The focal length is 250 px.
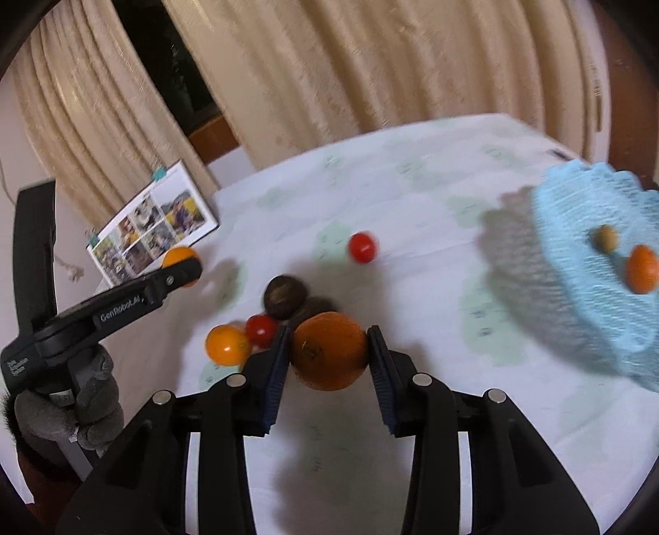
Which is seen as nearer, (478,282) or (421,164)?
(478,282)

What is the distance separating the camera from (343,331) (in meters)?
0.11

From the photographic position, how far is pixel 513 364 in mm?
117

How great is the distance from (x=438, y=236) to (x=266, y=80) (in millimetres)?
582

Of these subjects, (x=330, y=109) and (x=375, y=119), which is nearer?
(x=375, y=119)

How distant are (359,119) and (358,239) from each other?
547 mm

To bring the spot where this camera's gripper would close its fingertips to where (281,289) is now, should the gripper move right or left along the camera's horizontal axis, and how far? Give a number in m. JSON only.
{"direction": "left", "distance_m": 0.039}

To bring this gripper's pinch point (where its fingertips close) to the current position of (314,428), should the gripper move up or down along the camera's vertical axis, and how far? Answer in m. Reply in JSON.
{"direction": "down", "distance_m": 0.066}

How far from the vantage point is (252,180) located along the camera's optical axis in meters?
0.45

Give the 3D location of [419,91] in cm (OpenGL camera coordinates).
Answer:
(23.1, 44.6, -48.5)

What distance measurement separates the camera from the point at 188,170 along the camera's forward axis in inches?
14.43

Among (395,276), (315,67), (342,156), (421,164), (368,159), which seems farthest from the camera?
(315,67)

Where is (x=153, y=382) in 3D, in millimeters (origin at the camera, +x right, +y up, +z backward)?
(-195, -128, -216)

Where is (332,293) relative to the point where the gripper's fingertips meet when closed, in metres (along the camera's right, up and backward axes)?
(0.004, 0.016, -0.086)

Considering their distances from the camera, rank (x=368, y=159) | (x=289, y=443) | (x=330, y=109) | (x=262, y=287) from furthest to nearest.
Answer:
(x=330, y=109), (x=368, y=159), (x=262, y=287), (x=289, y=443)

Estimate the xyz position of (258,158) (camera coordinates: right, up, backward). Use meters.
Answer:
(-0.182, 0.298, -0.615)

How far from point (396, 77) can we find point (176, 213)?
2.018 ft

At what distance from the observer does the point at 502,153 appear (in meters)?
0.26

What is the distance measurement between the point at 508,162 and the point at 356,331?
0.31 m

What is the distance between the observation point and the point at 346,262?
233 mm

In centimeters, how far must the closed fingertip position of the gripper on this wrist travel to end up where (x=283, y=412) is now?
7.5

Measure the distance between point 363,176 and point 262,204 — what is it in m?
0.17

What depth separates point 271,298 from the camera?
0.21 meters

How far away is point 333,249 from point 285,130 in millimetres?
515

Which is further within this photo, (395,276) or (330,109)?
(330,109)

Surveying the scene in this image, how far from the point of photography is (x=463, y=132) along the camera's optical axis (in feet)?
1.09

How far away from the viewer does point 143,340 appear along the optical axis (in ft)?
0.91
